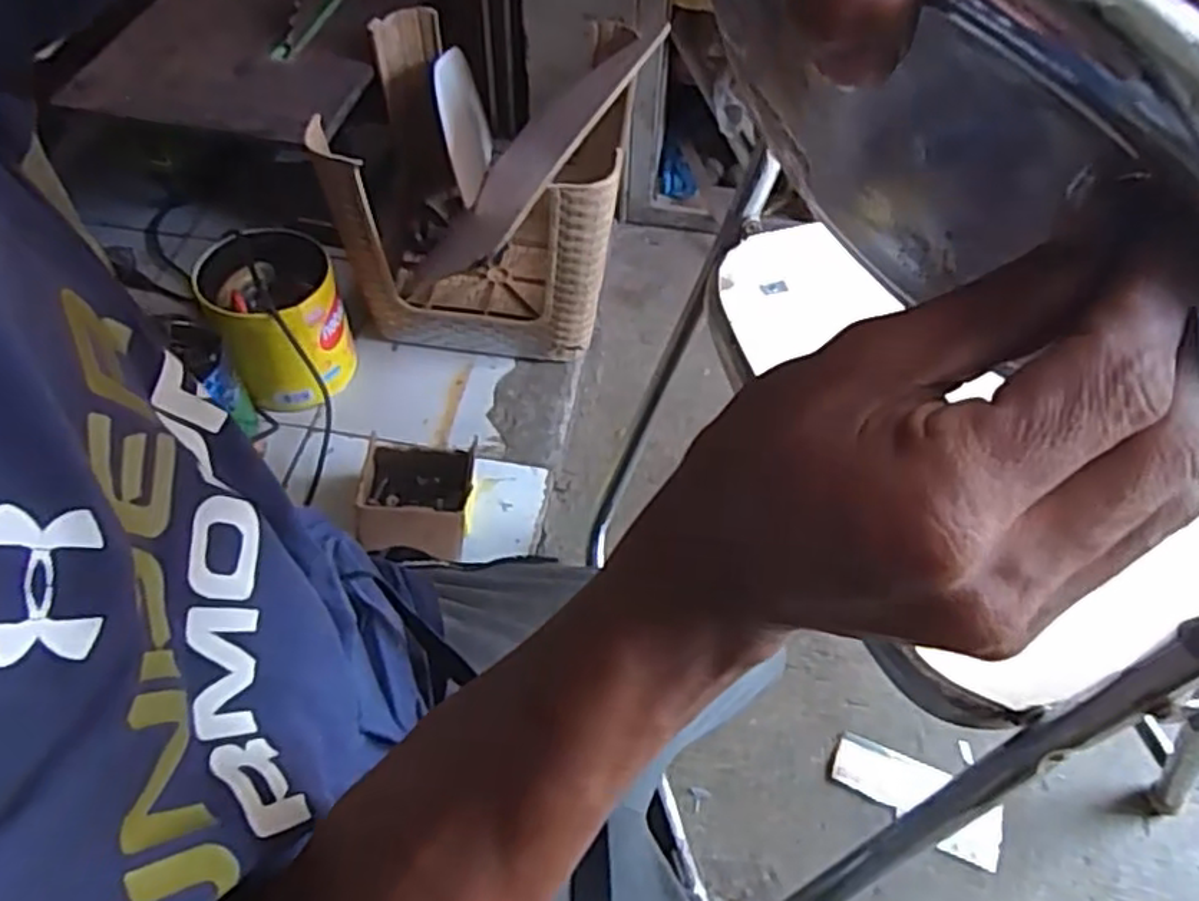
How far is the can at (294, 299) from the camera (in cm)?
96.2
